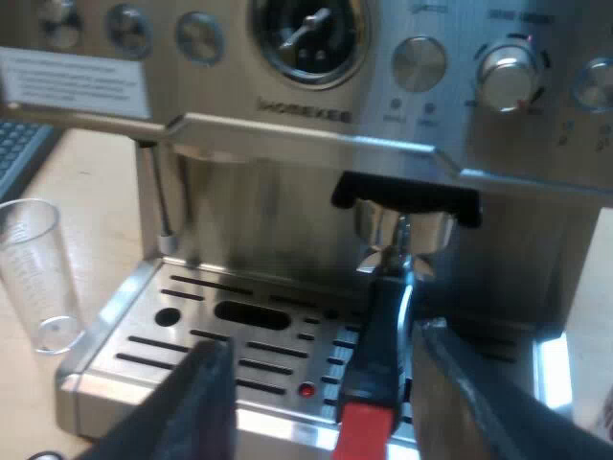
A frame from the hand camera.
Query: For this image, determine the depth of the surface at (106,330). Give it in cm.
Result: 40 centimetres
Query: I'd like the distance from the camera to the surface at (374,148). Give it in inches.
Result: 9 inches
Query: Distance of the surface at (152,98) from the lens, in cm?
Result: 25 centimetres
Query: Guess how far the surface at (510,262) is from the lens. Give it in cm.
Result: 39 centimetres
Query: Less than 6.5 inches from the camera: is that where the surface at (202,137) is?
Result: no
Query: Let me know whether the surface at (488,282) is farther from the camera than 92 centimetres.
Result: no
